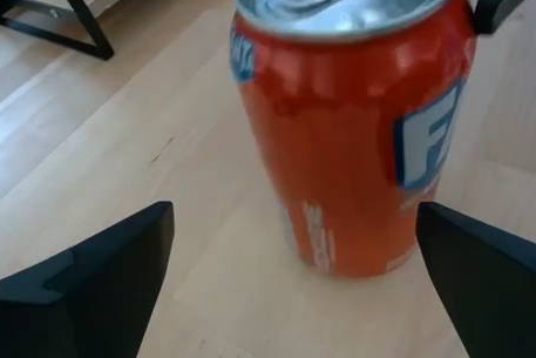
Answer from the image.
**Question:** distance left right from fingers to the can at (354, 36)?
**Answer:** Something like 0.011 meters right.

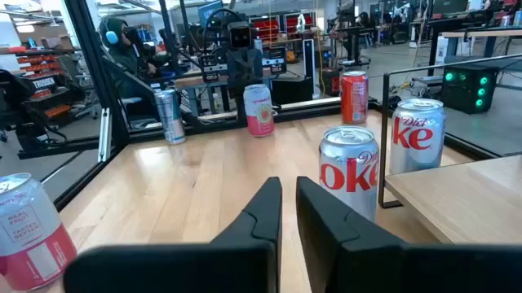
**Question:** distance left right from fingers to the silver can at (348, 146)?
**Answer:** Something like 0.074 meters right.

